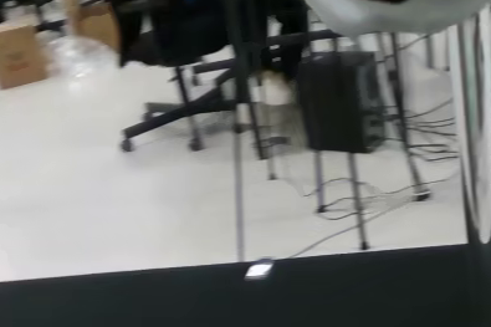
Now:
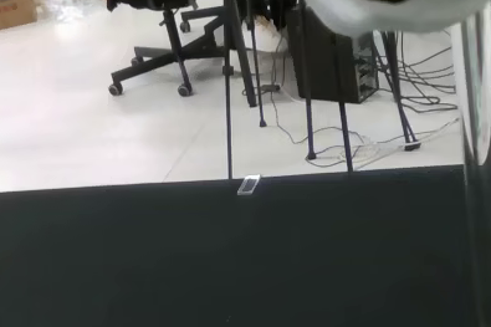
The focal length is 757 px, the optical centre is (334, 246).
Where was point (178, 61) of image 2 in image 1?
[187, 116]
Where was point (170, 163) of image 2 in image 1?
[181, 220]
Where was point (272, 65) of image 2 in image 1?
[281, 117]
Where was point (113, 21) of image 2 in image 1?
[124, 77]
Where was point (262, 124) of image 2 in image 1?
[272, 177]
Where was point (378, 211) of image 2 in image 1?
[393, 299]
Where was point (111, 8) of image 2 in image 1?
[122, 64]
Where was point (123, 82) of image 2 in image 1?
[134, 138]
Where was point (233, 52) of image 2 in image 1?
[241, 106]
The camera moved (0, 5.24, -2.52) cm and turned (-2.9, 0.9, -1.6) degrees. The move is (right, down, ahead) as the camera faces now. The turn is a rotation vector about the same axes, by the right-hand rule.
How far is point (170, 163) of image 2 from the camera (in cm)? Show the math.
Same point in image 1: (181, 220)
Lens distortion: small
With the camera's turn undone = (181, 220) rotated by (2.9, -0.9, 1.6) degrees = (169, 177)
Shift in y = 177 - 163 = 14 px
Pixels from centre = 177 - 246 = -69 px
Depth = (focal length * move down - pixels from centre * move ahead) / shift = (757 * 5.24 - (-69) * (-2.52)) / 14 = (3966.68 - 173.88) / 14 = 3792.8 / 14 = 270.9 cm
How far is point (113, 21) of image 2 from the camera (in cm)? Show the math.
Same point in image 1: (124, 77)
Lens distortion: small
With the camera's turn undone = (124, 77) rotated by (2.9, -0.9, 1.6) degrees = (114, 29)
Shift in y = 29 - 21 = 8 px, too small to triangulate
Depth ~ 454.2 cm
